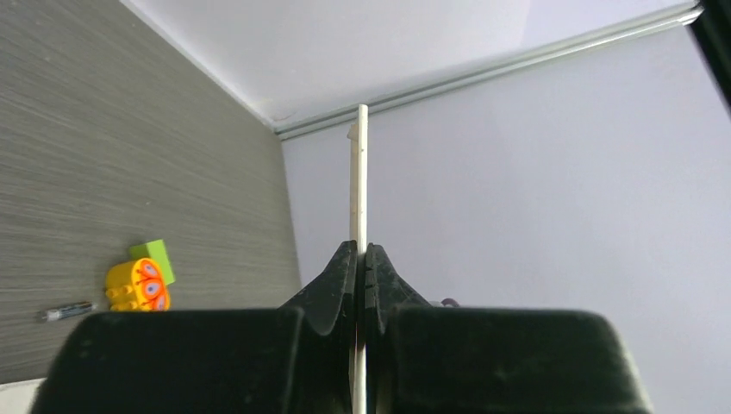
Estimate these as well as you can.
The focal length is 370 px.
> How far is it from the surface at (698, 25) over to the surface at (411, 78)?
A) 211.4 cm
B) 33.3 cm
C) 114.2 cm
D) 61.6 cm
D
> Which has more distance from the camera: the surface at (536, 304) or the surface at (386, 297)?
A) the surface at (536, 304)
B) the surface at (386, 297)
A
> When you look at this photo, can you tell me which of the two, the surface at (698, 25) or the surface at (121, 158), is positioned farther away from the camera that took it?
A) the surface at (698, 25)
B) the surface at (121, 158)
A
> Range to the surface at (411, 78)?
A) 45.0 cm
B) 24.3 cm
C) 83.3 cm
C
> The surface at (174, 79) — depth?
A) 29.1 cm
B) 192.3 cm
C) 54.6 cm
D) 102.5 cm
C
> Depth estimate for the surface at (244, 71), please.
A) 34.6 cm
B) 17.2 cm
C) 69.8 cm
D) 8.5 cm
C
